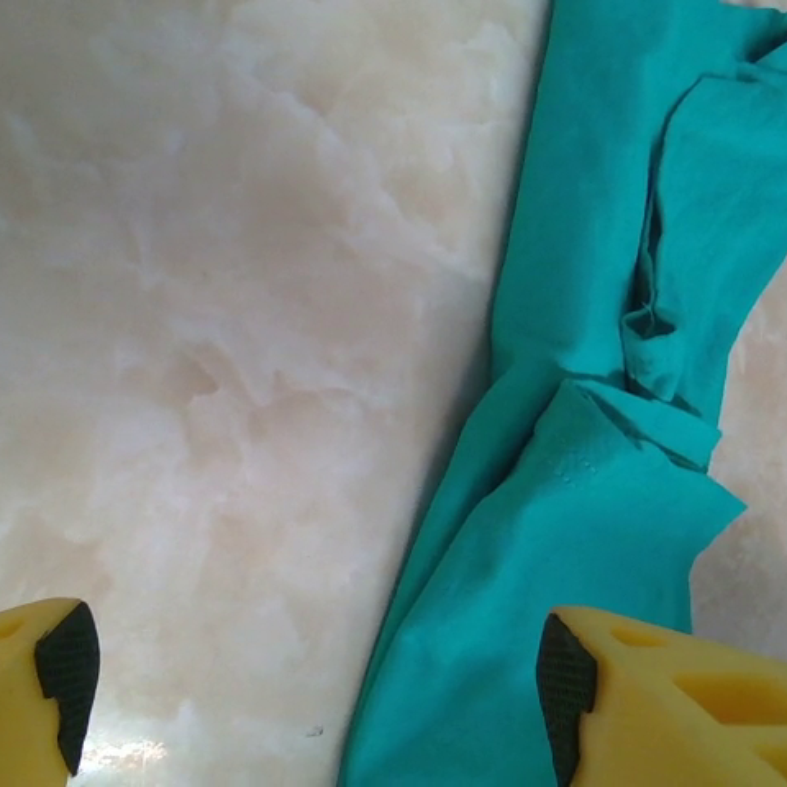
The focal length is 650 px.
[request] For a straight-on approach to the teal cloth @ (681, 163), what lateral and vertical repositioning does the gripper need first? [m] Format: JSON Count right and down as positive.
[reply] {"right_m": 0.131, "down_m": -0.047}
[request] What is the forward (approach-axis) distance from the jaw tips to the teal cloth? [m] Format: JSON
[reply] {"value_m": 0.176}
